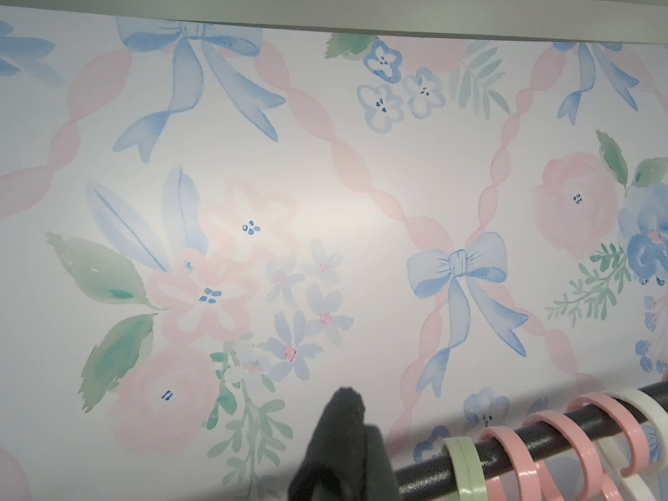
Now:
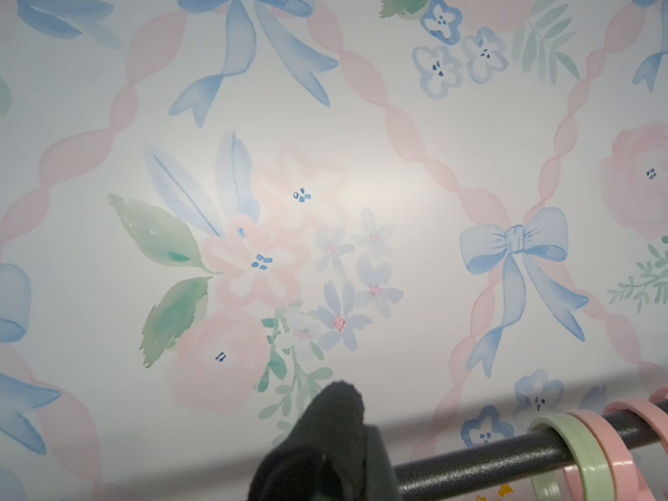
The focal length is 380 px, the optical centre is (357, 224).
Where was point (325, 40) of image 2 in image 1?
[272, 79]
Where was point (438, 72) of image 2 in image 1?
[382, 108]
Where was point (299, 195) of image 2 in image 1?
[248, 228]
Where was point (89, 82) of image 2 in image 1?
[27, 120]
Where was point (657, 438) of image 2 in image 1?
[569, 445]
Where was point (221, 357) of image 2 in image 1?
[168, 395]
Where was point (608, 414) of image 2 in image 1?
[523, 428]
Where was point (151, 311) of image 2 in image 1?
[91, 352]
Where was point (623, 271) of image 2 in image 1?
[558, 289]
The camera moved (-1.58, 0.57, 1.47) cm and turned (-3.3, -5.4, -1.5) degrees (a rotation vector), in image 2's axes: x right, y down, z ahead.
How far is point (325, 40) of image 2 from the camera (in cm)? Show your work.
Match in image 1: (272, 79)
Lens distortion: small, but non-square pixels can throw off triangulation
Depth ≈ 40.2 cm
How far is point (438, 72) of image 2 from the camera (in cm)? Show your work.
Match in image 1: (382, 108)
Lens distortion: small, but non-square pixels can throw off triangulation
Depth ≈ 43.3 cm
